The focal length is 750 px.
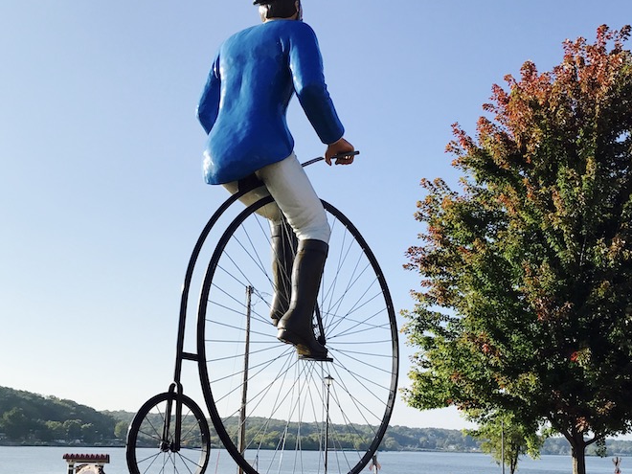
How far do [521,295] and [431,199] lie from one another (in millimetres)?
3490

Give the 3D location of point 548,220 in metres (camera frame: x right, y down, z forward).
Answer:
(4.74, -0.33, 15.59)

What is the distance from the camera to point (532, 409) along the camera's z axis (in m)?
15.8

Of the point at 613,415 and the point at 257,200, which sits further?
the point at 613,415

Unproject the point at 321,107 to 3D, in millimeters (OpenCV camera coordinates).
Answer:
(58, -1477, 8703)

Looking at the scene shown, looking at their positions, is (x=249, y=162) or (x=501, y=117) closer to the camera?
(x=249, y=162)

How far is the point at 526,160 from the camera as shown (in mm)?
17133

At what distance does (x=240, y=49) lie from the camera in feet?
29.8

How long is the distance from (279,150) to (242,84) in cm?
95

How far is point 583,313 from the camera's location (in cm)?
1485

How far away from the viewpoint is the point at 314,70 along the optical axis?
858cm

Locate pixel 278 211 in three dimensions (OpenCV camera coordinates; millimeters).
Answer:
(-478, -324, 9505)

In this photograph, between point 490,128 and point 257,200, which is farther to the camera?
point 490,128

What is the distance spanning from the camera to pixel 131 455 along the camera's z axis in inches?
306

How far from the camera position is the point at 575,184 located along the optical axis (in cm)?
1574

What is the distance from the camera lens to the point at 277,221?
957 cm

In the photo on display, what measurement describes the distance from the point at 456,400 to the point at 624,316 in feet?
14.1

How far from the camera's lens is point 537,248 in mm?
15809

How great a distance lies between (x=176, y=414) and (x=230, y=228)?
7.51ft

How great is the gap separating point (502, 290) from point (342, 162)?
7612 millimetres

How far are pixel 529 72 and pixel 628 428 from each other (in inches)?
330
